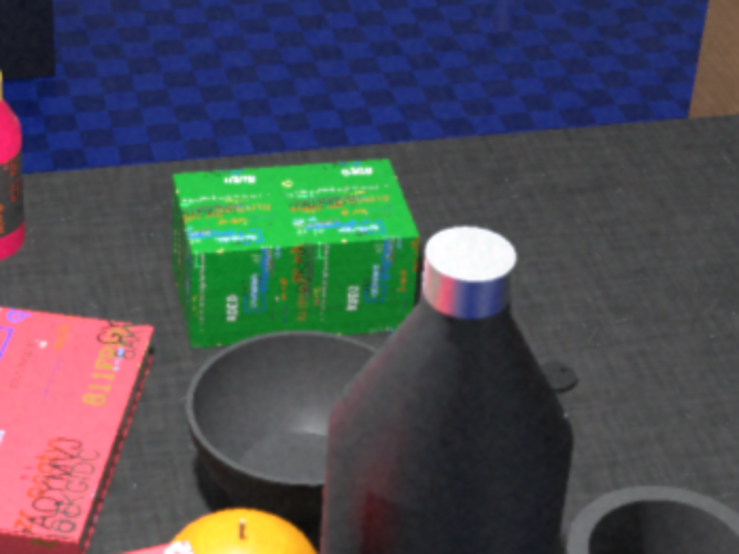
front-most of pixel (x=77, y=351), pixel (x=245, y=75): pixel (x=77, y=351)
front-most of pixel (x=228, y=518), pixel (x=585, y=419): pixel (x=228, y=518)
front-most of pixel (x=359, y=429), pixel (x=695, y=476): pixel (x=359, y=429)
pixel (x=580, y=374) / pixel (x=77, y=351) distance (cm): 28
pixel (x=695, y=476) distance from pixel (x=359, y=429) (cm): 40
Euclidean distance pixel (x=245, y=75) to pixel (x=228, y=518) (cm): 178
